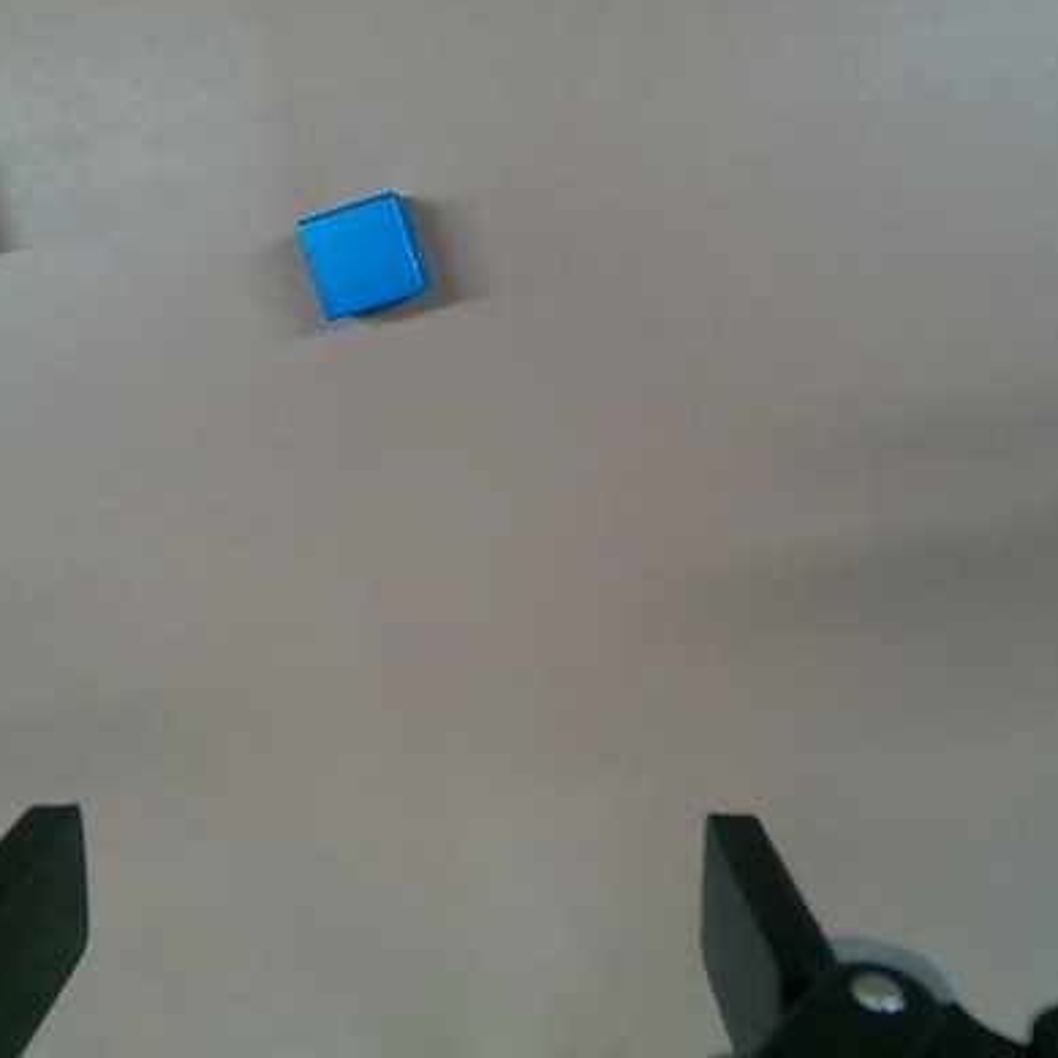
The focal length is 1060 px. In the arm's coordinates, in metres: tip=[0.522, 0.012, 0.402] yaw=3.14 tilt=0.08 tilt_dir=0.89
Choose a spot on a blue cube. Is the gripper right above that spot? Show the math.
Blue cube: at (363, 251)
Going straight down, the gripper lands at: (483, 431)
Gap right in the image ≈ -0.054 m
Gap up in the image ≈ 0.095 m
Image right, in the arm's axes = (cos(yaw), sin(yaw)) = (cos(3.14), sin(3.14)) = (-1.000, 0.002)
Image up, in the arm's axes = (-sin(yaw), cos(yaw)) = (-0.002, -1.000)
Move = gap right × image right + gap up × image up = -0.054 × (-1.000, 0.002) + 0.095 × (-0.002, -1.000) = (0.054, -0.095) m
New position = tip + move = (0.522, 0.012) + (0.054, -0.095) = (0.576, -0.083) m
Length of the move = √(0.054² + (-0.095)²) = 0.109 m
Lined up (within 0.02 m)? 0.109 ≥ 0.02, so no
